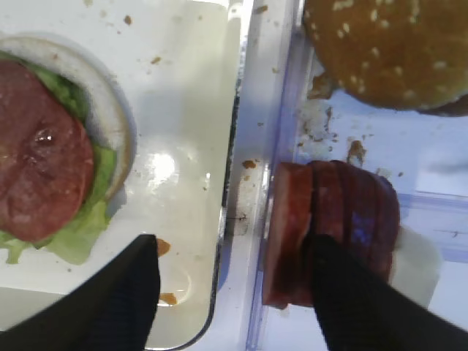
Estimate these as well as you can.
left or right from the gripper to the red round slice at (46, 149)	left
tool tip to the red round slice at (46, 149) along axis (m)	0.050
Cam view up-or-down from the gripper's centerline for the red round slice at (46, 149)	up
